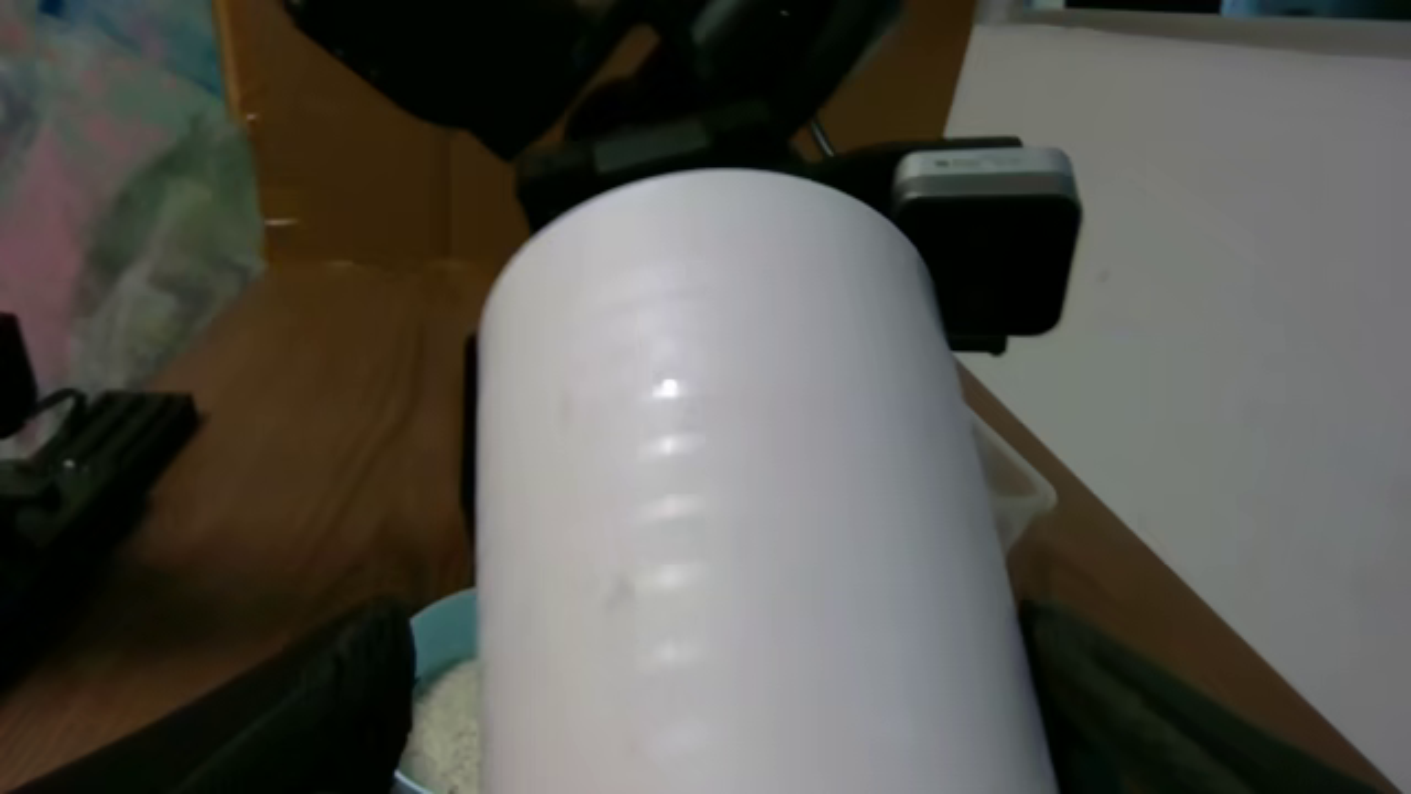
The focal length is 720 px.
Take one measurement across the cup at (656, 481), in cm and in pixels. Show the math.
Physical size ≈ 6.6 cm
Edge pixels: (479, 481), (982, 481)
Size in pixels = 982 - 479 = 503 px
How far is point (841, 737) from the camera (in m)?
0.07
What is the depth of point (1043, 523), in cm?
58.4
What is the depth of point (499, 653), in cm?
8.3
